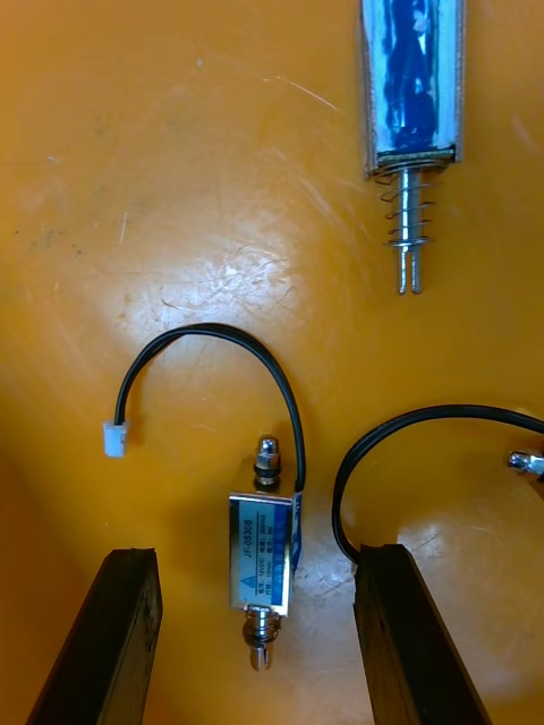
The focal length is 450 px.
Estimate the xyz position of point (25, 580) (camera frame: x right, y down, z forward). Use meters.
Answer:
(-0.058, 0.056, 0.108)

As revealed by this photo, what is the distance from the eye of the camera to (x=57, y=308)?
107 millimetres

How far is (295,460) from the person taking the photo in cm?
10.4

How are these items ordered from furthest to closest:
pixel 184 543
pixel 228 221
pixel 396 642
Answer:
pixel 184 543, pixel 228 221, pixel 396 642

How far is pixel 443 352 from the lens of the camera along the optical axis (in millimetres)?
93

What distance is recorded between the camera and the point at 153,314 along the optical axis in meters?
0.102

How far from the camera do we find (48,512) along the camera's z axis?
11.7cm

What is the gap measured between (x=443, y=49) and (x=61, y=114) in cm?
7.7

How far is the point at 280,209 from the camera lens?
0.303ft

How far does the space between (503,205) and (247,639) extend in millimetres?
111

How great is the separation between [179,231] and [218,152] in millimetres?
18

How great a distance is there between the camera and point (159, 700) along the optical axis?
125 mm

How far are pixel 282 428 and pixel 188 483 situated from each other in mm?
28

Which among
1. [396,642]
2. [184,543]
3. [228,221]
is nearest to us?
[396,642]

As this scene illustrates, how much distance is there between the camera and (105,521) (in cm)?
11.8

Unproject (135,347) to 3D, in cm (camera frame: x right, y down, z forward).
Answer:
(-3.0, -0.1, 10.5)

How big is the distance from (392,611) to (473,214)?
0.076m

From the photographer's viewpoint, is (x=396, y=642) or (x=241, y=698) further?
(x=241, y=698)

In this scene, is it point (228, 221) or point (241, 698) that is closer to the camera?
point (228, 221)

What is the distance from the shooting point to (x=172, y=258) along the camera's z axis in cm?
9.9

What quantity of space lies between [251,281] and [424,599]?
0.071 meters

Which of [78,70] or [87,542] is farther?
[87,542]

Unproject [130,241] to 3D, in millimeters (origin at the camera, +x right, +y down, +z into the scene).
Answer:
(-29, -25, 100)
